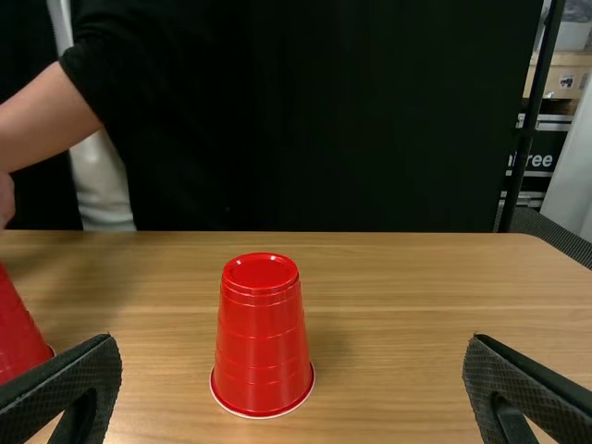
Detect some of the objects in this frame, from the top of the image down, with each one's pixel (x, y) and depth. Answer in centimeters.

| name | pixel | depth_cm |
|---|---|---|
| black metal pole | [554, 17] | 93.2 |
| cardboard box | [569, 73] | 202.7 |
| black curtain | [352, 115] | 82.9 |
| black curtain | [45, 197] | 65.3 |

